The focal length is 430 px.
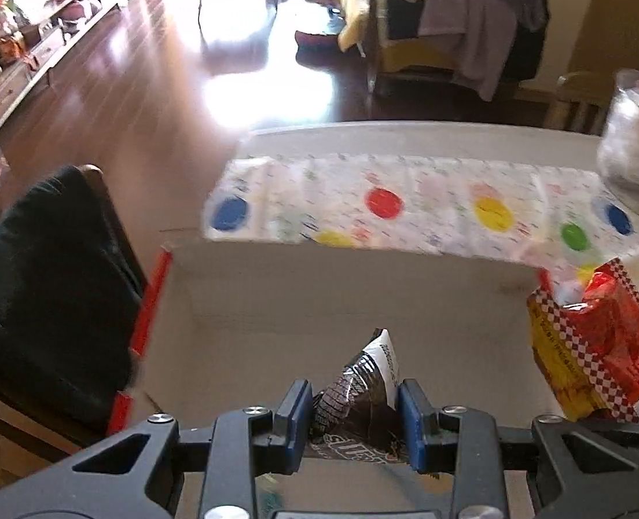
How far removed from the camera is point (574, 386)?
136mm

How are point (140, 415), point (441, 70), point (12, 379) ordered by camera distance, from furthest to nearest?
point (441, 70)
point (12, 379)
point (140, 415)

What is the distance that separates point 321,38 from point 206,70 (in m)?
0.698

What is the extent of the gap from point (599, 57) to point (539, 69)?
42.6 centimetres

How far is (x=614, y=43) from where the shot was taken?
1803 millimetres

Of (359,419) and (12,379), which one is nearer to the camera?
(359,419)

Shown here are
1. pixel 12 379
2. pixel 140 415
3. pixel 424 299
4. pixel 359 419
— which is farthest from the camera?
pixel 12 379

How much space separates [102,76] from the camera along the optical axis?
241.8cm

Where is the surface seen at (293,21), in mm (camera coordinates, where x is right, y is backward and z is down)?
(-192, -2525, -1550)

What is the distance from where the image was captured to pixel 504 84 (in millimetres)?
1875

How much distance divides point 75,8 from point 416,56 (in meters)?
2.608

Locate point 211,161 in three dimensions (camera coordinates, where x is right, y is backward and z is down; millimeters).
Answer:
(-463, -1788, -422)

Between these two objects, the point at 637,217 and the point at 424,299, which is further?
the point at 637,217

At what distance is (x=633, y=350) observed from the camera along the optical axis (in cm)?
13.8

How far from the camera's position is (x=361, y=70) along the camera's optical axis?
2.284 meters

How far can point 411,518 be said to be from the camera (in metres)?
0.057

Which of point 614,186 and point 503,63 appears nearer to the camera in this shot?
point 614,186

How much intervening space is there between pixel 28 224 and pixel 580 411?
551 millimetres

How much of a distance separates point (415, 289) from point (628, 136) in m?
0.417

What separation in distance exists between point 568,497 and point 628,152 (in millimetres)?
595

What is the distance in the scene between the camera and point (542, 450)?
76 millimetres

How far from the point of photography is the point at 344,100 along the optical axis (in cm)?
210.5

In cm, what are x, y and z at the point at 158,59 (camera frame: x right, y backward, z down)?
(-108.0, -251.8, -132.8)
